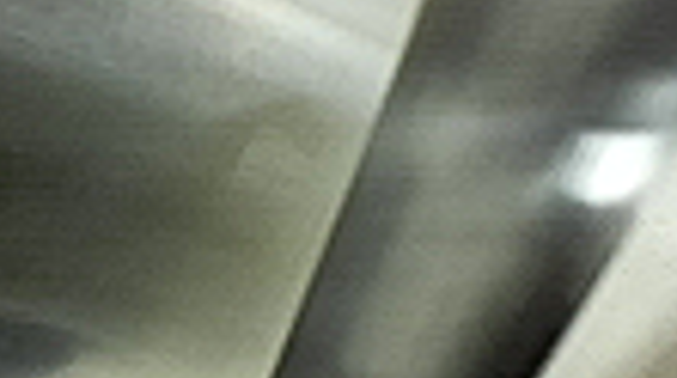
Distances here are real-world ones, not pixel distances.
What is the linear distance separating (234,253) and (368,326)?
0.190 ft

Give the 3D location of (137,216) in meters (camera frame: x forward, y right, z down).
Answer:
(0.129, -0.048, 0.007)

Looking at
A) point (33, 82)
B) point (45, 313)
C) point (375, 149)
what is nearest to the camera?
point (33, 82)

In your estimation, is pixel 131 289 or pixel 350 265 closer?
pixel 131 289

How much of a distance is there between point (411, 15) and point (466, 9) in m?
0.020

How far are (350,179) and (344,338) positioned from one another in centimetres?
5.5

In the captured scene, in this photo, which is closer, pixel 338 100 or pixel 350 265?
pixel 338 100

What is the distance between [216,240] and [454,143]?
0.259ft

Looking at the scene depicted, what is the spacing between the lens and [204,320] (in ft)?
0.488

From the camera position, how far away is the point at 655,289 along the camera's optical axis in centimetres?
79.0

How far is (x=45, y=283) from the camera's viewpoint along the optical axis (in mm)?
125

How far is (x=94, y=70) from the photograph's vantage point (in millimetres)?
112

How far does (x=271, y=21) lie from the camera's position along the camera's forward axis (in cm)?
12.5

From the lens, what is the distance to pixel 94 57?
0.111 meters

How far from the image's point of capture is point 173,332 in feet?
0.480

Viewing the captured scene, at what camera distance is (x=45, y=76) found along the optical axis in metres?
0.108

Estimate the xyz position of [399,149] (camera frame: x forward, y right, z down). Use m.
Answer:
(0.158, 0.017, -0.011)

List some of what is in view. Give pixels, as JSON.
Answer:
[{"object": "dishwasher", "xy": [509, 228]}]
